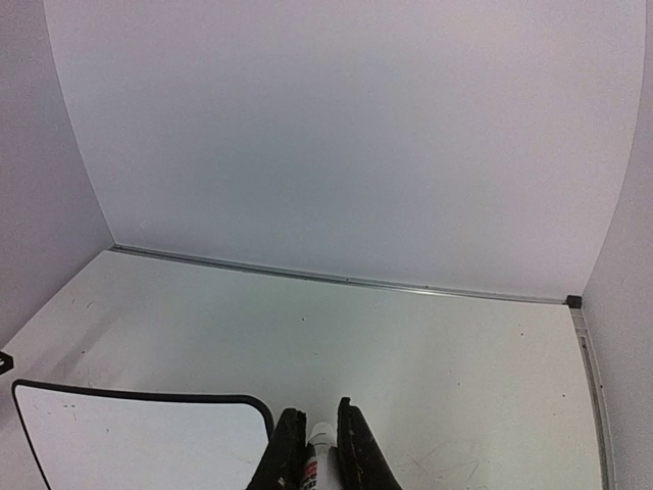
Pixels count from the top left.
**Question:** Depth to the white marker at (320, 449), please. Roughly is fine. Spell it out.
**Answer:** Eight centimetres

**Question:** Depth to the spot at (298, 386), please. Roughly is fine. Spell it out.
**Answer:** Forty-seven centimetres

**Question:** Depth to the spot at (587, 163), please. Roughly is fine. Spell it out.
**Answer:** Forty-one centimetres

**Question:** Depth to the spot at (127, 372), please. Roughly is fine. Spell it out.
**Answer:** Fifty centimetres

**Question:** Depth to the spot at (478, 21), please. Roughly is fine. Spell it out.
**Answer:** Thirty-six centimetres

**Question:** Depth to the spot at (515, 132), please. Roughly is fine. Spell it out.
**Answer:** Forty-three centimetres

**Question:** How far away from the viewer does the spot at (437, 340) sit? Roughly is fine. Spell it out.
**Answer:** Fifty-one centimetres

